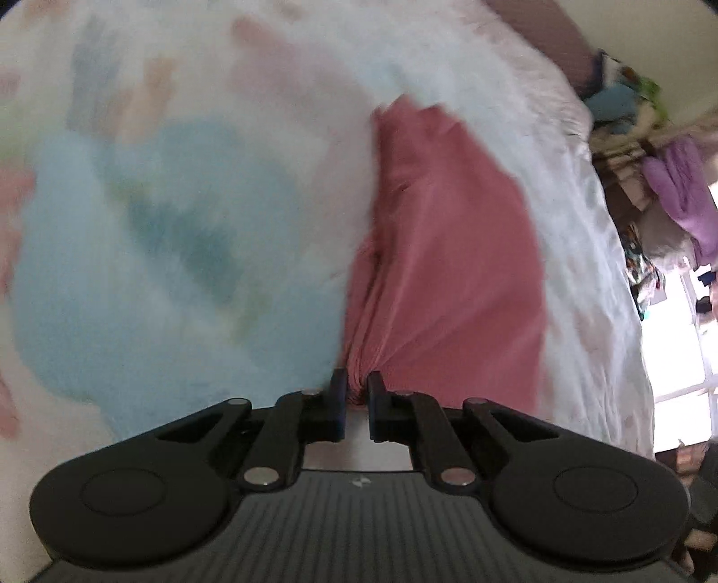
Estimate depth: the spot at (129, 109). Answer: ~13.6 cm.
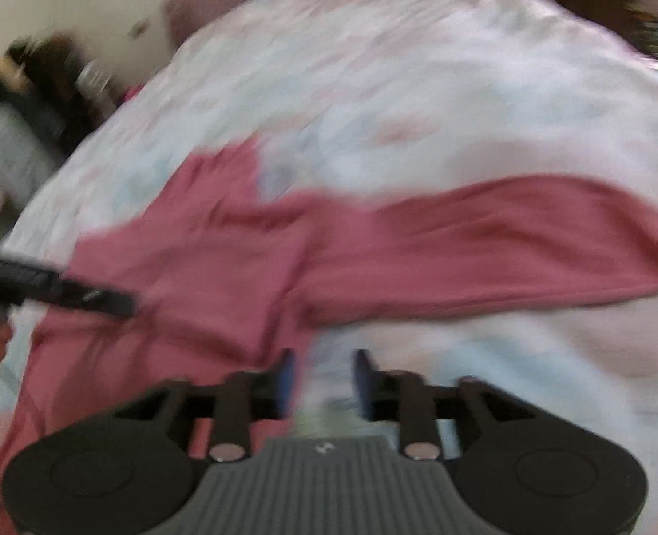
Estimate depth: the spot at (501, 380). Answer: ~15.3 cm.
